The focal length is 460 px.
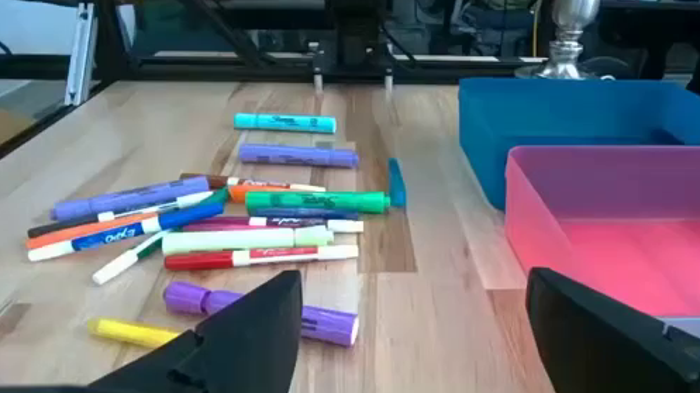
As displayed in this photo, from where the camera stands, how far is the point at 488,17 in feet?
11.025

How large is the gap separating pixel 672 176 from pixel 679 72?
339.5 centimetres

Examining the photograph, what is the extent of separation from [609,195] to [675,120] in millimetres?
215

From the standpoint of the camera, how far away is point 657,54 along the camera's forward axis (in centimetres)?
264.4

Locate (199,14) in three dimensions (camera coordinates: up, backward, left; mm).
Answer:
(261, -675, 216)

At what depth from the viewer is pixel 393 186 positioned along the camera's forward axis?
1.373ft

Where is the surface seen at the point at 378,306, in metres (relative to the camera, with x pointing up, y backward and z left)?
(-0.072, -0.297, -0.019)

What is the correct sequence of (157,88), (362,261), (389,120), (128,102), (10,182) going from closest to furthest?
(362,261) < (10,182) < (389,120) < (128,102) < (157,88)

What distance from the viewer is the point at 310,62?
0.748m

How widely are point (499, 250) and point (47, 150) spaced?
0.475 meters

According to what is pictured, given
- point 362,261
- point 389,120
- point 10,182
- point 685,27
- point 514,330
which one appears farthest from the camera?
point 685,27

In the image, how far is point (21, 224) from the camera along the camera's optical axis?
38.1 cm

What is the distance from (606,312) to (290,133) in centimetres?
49.1

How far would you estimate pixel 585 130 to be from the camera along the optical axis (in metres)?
0.533

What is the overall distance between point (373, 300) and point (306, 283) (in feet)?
0.162

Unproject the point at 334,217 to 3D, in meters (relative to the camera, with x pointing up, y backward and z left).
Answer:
(-0.018, -0.384, 0.012)

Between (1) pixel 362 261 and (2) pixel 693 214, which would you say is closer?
(1) pixel 362 261

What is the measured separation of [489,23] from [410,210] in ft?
11.157

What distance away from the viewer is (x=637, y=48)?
2653 mm

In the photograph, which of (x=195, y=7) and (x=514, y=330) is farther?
(x=195, y=7)

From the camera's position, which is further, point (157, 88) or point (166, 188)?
point (157, 88)

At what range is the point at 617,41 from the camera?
2.680 m

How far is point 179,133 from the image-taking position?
54.3cm
